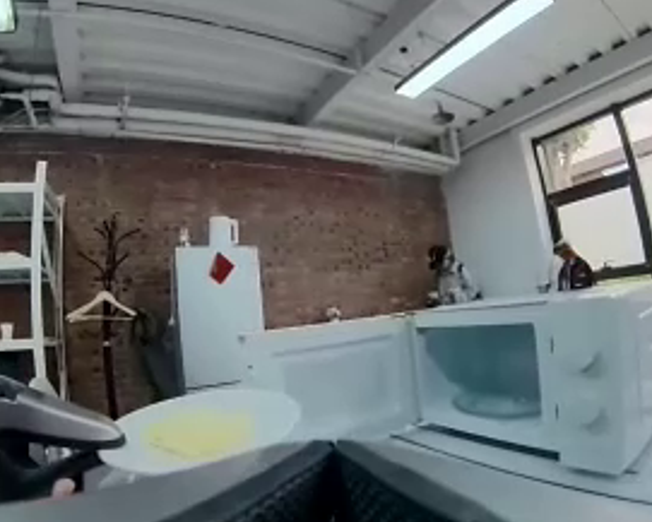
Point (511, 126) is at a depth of 10.6ft.
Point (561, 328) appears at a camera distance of 1.4ft.
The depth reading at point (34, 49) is 5.8ft.
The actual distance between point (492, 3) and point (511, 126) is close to 5.1ft.
